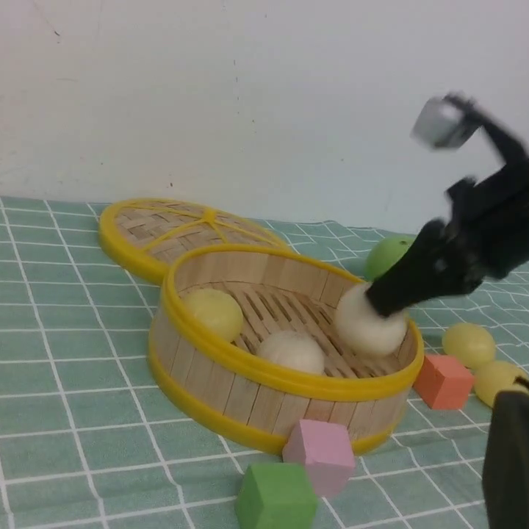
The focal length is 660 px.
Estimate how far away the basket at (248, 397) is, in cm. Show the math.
Actual span ≈ 19.5 cm
Opposite edges: (158, 310), (406, 396)
Span in the image = √((406 - 158)² + (396 - 310)²) = 262 px
Distance from the camera = focal length · actual span / span in the image = 660 · 19.5 / 262 = 49.1 cm
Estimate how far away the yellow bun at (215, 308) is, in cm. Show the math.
Actual span ≈ 4.8 cm
Opposite edges: (191, 291), (242, 328)
Span in the image = √((242 - 191)² + (328 - 291)²) = 63 px
Distance from the camera = focal length · actual span / span in the image = 660 · 4.8 / 63 = 50.3 cm
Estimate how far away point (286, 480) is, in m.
0.40
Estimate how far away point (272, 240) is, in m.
0.77
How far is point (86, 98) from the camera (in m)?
0.72
